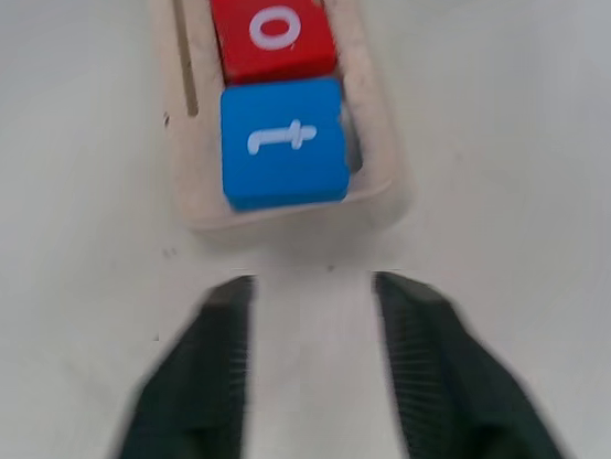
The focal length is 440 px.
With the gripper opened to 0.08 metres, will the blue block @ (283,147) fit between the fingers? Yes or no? Yes.
